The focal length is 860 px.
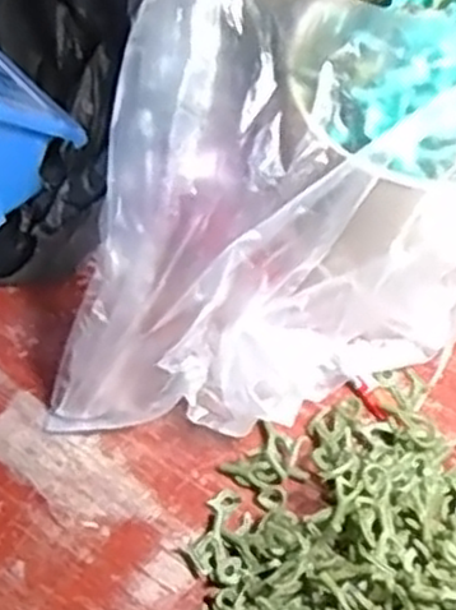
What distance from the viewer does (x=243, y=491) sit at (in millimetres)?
397

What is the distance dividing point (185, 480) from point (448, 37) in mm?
212

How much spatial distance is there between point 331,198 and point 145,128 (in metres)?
0.09

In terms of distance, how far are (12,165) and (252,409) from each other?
15.9cm

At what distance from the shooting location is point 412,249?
354mm

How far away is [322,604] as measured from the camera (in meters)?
0.36

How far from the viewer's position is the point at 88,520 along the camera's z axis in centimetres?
38.6

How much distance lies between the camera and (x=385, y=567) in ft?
1.17

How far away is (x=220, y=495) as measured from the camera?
15.44 inches

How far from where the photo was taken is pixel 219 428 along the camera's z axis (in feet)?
1.34

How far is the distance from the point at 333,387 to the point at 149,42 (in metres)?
0.18

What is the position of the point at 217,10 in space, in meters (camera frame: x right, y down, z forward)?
(-0.006, -0.109, 0.342)

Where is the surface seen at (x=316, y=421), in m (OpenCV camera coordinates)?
(0.041, 0.056, 0.412)

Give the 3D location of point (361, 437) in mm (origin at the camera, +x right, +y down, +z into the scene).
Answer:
(60, 62, 408)

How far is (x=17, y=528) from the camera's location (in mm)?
379

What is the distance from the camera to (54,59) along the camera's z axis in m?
0.46
